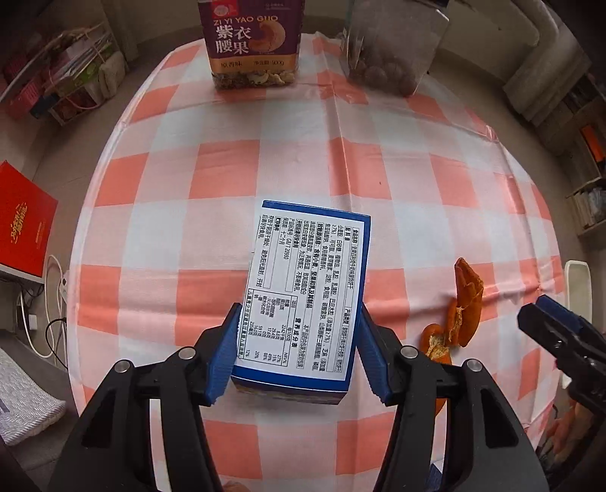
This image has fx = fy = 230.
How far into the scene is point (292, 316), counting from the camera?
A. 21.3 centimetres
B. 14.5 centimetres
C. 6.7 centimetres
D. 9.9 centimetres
D
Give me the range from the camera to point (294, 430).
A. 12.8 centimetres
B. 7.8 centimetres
A
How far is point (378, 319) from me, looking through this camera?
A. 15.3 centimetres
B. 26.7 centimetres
A
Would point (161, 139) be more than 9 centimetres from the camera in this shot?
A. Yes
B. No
A
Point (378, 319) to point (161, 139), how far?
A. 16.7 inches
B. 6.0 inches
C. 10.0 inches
C
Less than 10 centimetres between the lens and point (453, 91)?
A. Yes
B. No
B
